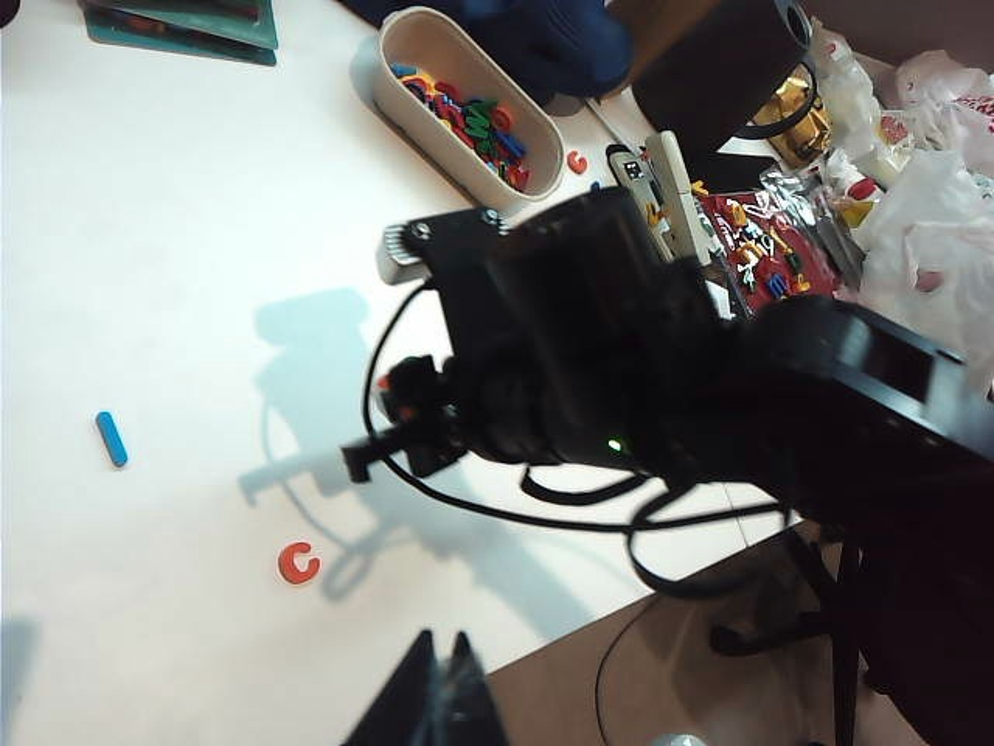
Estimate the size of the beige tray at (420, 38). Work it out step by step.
Actual span ≈ 19.0 cm
Edges: (380, 29), (547, 196)
Span in pixels = √((547 − 380)² + (196 − 29)²) = 236 px
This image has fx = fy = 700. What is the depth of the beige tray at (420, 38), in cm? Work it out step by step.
Depth = focal length × actual span ÷ span in pixels = 700 × 19.0 ÷ 236 = 56.4 cm
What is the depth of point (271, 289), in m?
0.484
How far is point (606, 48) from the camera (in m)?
0.689
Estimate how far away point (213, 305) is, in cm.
45.7
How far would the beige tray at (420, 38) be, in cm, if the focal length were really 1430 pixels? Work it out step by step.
Depth = focal length × actual span ÷ span in pixels = 1430 × 19.0 ÷ 236 = 115.1 cm
